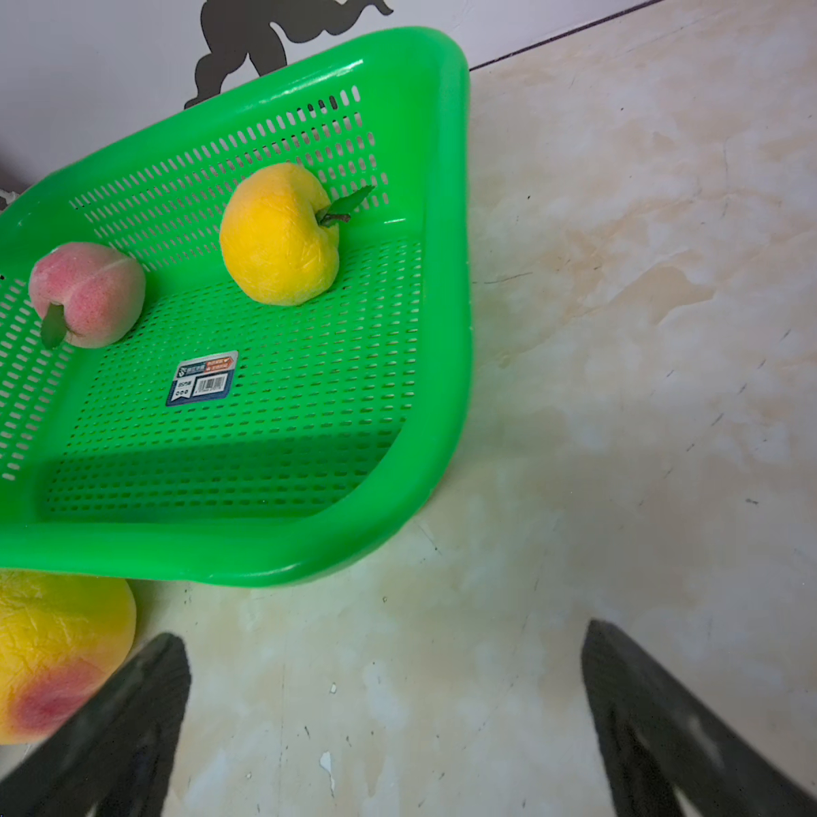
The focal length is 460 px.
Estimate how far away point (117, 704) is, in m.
0.07
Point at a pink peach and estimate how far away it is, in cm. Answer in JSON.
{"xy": [92, 279], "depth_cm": 33.8}
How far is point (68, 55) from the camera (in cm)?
44.5
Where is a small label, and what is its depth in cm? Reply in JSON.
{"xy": [205, 376], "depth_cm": 31.9}
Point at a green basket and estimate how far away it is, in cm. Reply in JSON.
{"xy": [20, 455], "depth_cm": 32.8}
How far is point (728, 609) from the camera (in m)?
0.16
